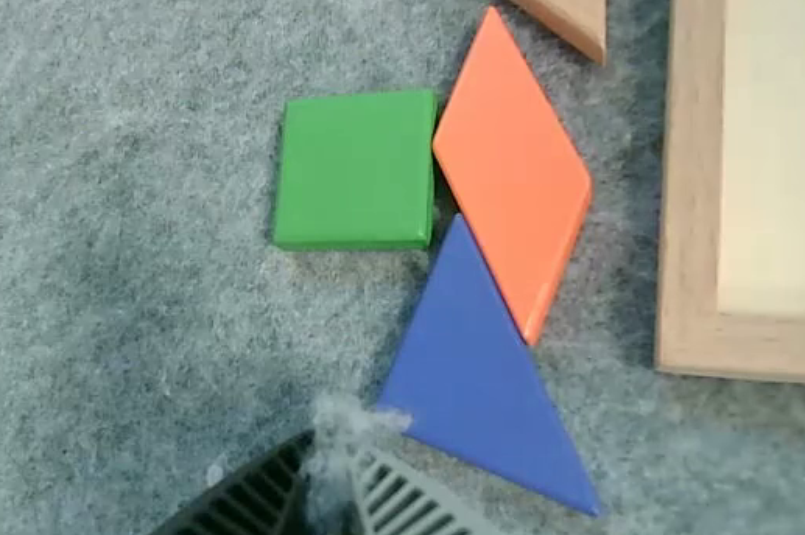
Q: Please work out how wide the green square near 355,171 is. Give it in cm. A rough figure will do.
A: 4 cm
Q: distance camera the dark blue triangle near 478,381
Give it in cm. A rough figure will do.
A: 14 cm
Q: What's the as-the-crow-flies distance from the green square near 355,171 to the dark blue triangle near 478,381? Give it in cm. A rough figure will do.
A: 5 cm
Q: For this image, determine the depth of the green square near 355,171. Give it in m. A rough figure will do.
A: 0.16 m
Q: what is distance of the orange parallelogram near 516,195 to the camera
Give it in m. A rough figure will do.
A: 0.14 m
